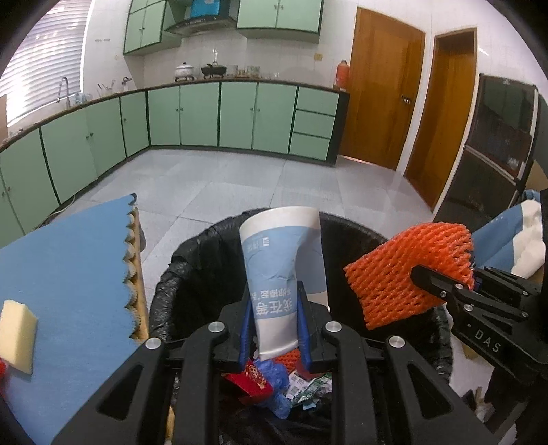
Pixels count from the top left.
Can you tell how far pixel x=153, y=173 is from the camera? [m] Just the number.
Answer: 1.49
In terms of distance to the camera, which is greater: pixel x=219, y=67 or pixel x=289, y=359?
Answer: pixel x=219, y=67
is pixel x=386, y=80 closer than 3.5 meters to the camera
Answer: Yes
